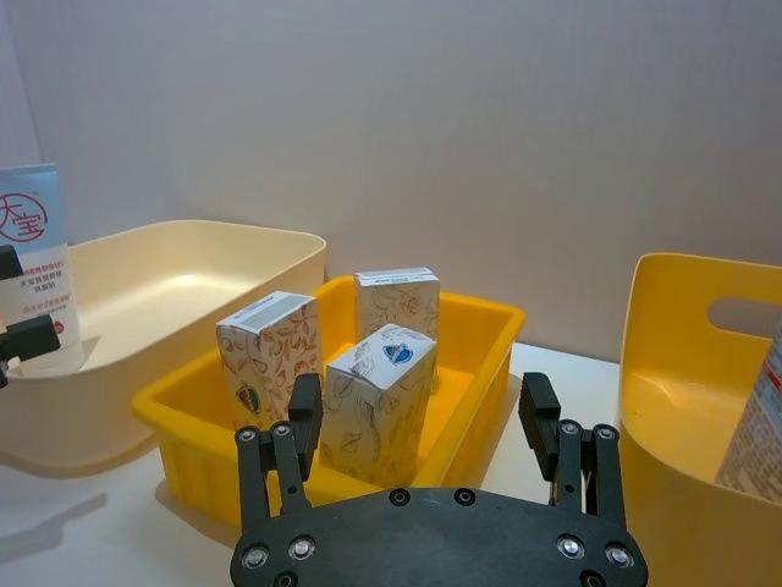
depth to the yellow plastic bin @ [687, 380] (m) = 0.415
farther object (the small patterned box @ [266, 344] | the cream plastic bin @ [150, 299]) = cream plastic bin
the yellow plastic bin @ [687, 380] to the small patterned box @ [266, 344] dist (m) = 0.358
